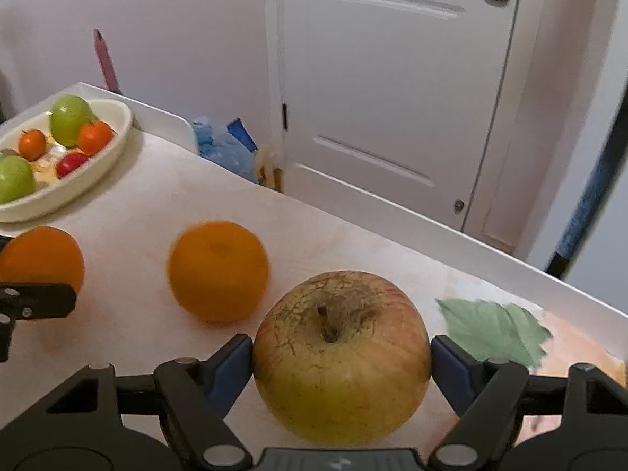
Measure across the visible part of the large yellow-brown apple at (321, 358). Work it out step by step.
Real span: about 5.8 cm
Opposite edges: (253, 358), (430, 358)
Apparent span = 430 - 253 = 177 px
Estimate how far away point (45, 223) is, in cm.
27.6
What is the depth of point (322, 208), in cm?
27.8
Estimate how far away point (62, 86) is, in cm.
74.5
